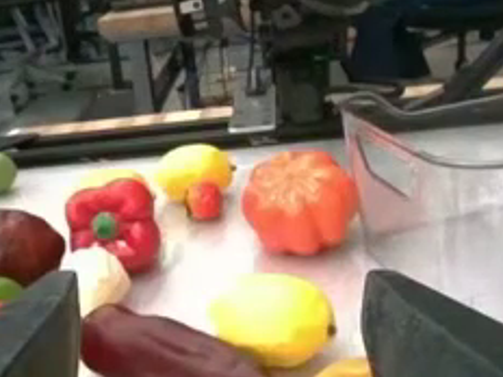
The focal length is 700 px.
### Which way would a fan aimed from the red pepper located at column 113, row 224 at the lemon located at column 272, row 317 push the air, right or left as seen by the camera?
Right

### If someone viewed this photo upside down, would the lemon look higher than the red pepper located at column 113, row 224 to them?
Yes

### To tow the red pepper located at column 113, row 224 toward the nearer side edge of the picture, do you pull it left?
Yes

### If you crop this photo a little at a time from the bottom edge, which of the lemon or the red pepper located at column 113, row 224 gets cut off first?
The lemon

